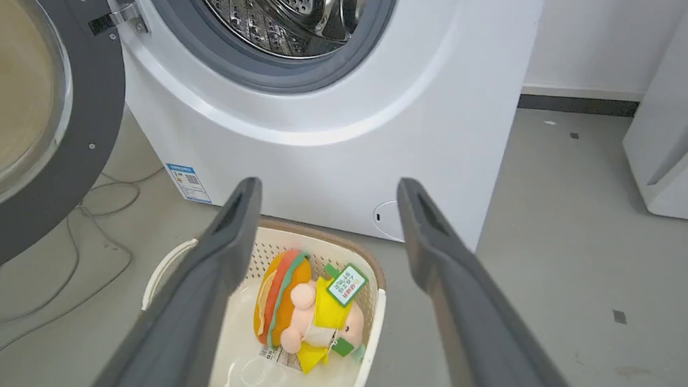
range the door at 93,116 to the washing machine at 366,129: 15.1 inches
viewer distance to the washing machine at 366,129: 18.4 inches
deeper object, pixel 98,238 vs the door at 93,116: pixel 98,238
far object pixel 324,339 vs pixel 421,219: pixel 324,339
